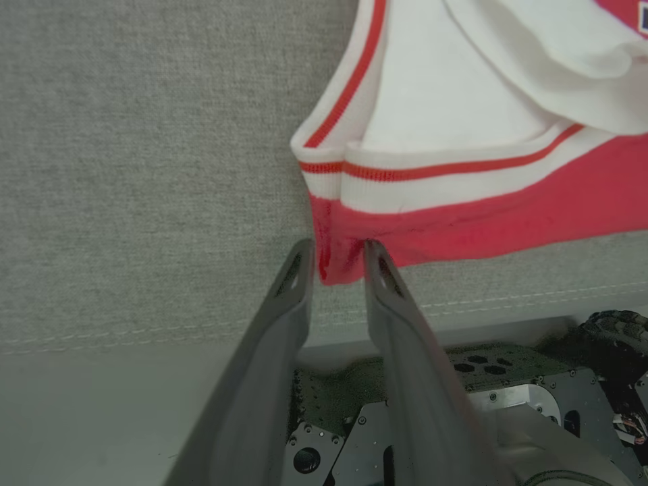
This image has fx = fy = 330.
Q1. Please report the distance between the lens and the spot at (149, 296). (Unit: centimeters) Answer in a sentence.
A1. The spot at (149, 296) is at a depth of 12.6 cm.

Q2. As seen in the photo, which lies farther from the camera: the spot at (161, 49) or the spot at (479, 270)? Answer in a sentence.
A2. Between the spot at (479, 270) and the spot at (161, 49), the one that lies farther from the camera is the spot at (479, 270).

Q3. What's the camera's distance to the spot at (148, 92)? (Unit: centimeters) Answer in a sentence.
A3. The depth of the spot at (148, 92) is 10.8 cm.

